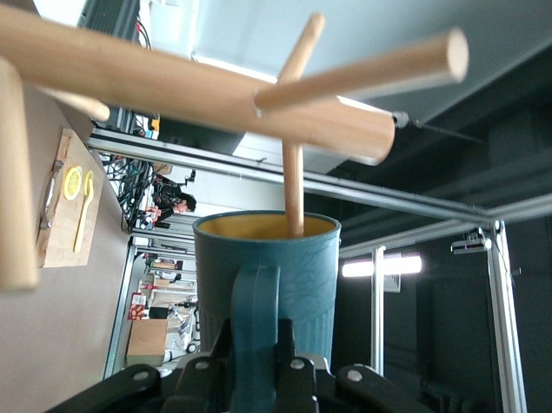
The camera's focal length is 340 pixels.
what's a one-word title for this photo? mug
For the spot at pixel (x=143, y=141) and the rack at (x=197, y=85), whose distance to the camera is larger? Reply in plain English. Measured from the camera, the farther of the spot at pixel (x=143, y=141) and the rack at (x=197, y=85) is the spot at pixel (x=143, y=141).
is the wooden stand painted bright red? no, it's plain wood
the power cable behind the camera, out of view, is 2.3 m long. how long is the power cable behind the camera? 2.3 m
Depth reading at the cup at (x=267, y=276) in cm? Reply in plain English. In camera coordinates, the cup at (x=267, y=276) has a depth of 14.1 centimeters.
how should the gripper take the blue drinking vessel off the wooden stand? hold the handle, slide it off gently
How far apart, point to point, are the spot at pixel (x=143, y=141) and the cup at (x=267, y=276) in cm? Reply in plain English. The distance separating the spot at pixel (x=143, y=141) and the cup at (x=267, y=276) is roughly 66.4 centimeters.
